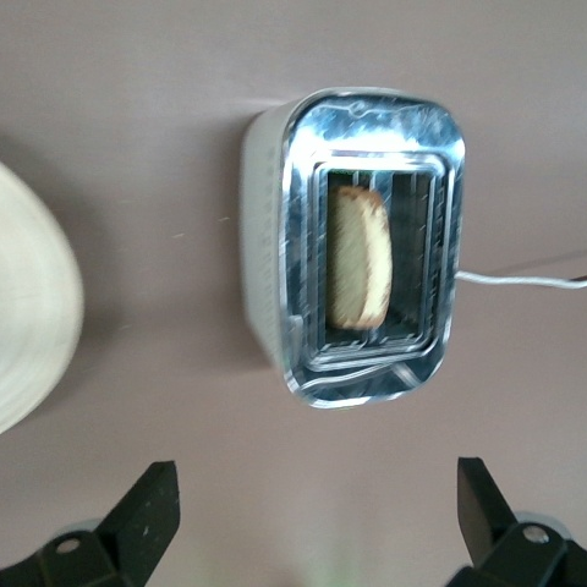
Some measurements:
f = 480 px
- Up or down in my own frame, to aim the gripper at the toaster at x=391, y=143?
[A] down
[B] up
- B
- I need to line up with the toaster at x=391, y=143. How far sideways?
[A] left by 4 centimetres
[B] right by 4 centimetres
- B
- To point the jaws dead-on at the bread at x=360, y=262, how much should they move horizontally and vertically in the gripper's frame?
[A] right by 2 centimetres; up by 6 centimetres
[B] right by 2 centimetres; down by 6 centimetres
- A
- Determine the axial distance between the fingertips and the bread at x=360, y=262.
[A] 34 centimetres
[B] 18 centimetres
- B
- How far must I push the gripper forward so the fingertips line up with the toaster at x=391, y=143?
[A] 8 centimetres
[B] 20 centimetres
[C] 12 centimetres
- B
